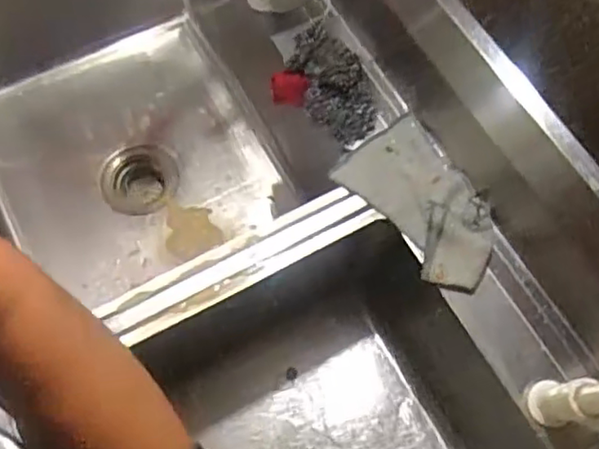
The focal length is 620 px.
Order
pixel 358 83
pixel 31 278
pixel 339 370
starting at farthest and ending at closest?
pixel 339 370 → pixel 358 83 → pixel 31 278

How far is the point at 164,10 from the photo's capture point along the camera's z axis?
1.000 meters

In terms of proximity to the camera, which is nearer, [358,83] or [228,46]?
[358,83]

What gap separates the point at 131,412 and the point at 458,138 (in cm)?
44.1

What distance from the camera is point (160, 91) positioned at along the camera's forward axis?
36.80 inches

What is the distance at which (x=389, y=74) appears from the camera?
71.3 centimetres

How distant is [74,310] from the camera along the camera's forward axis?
1.163ft

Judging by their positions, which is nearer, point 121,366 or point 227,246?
point 121,366

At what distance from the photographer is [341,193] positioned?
654mm

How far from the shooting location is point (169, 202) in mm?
895

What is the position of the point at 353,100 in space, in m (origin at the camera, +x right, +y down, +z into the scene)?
(0.058, -0.133, 0.667)

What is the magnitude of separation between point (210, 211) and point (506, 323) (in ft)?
1.475

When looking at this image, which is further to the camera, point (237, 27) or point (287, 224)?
point (237, 27)

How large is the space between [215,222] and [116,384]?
0.538 metres

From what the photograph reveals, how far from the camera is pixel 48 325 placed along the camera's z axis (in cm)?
34.3

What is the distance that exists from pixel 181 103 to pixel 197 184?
5.06 inches

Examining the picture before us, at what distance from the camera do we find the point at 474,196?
63.0cm

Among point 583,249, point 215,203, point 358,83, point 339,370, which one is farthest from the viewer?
point 215,203

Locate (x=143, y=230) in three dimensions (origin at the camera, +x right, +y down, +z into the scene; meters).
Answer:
(-0.222, 0.009, 0.886)

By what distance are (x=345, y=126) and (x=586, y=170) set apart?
9.87 inches

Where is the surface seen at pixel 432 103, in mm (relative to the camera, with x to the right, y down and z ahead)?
(144, -130, 672)

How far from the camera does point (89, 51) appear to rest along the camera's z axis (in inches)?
38.72

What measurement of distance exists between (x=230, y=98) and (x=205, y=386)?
0.447 meters
